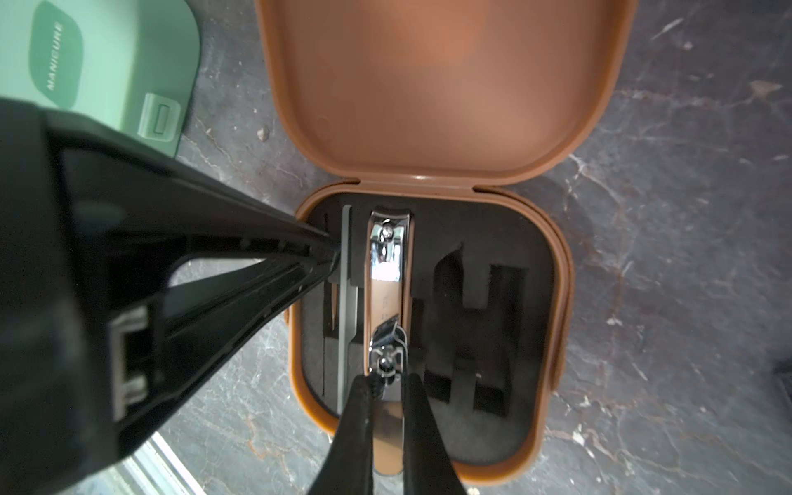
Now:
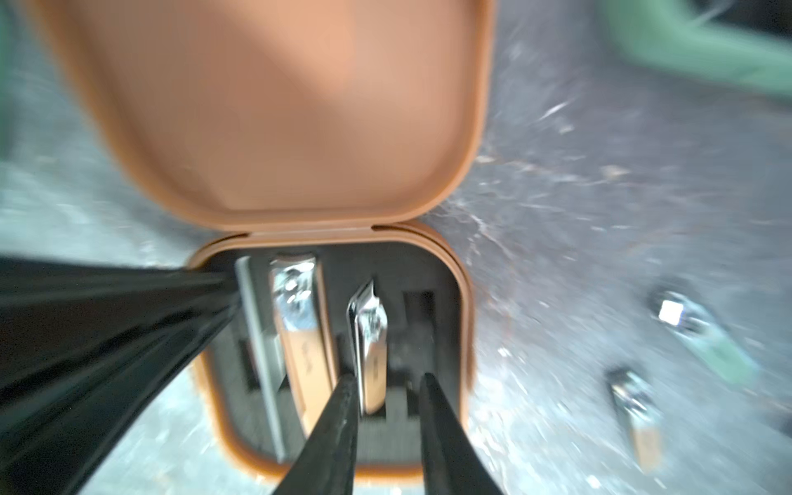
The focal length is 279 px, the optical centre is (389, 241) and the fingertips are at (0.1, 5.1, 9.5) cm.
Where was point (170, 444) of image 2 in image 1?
[260, 389]
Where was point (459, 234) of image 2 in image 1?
[554, 176]
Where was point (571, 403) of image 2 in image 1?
[720, 406]
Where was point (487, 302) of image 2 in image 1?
[590, 257]
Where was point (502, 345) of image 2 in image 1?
[612, 313]
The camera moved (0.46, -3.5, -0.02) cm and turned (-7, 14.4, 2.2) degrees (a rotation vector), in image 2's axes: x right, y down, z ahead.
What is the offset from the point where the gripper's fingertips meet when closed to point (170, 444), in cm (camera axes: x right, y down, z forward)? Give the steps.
Match in image 1: (260, 389)
Lens distortion: small
Without the rotation = (260, 389) rotated by (7, -14.4, -2.2) degrees = (180, 374)
Shift in y = 374 - 444 = -70 px
Pixels from centre = 374 - 241 = 133 px
Depth = (focal length · move down - pixels from centre · move ahead) / shift = (279 · (-3.5) - 133 · (-0.02)) / (-70) = (-976.5 - (-2.66)) / (-70) = -973.84 / (-70) = 13.9 cm
Right of the camera ≈ -11.0 cm
Down from the camera ≈ 9.5 cm
Offset = (right, down, depth) - fingertips = (-11.0, 9.5, 13.9) - (0.1, 5.1, 9.5) = (-11.1, 4.4, 4.4) cm
Between the fingers? no
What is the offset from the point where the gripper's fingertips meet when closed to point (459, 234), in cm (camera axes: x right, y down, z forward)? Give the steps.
Match in image 1: (554, 176)
Lens distortion: small
Without the rotation = (554, 176) rotated by (7, -14.4, -2.2) degrees = (471, 143)
Shift in y = 143 - 234 = -91 px
Pixels from centre = 143 - 241 = -98 px
Depth = (focal length · move down - pixels from centre · move ahead) / shift = (279 · (-3.5) - (-98) · (-0.02)) / (-91) = (-976.5 - 1.96) / (-91) = -978.46 / (-91) = 10.8 cm
Right of the camera = (x - centre x) · depth / focal length = (459 - 389) · 10.8 / 279 = 2.7 cm
Down from the camera = (y - centre y) · depth / focal length = (234 - 241) · 10.8 / 279 = -0.3 cm
Offset = (right, down, depth) - fingertips = (2.7, -0.3, 10.8) - (0.1, 5.1, 9.5) = (2.6, -5.4, 1.3) cm
Between the fingers? no
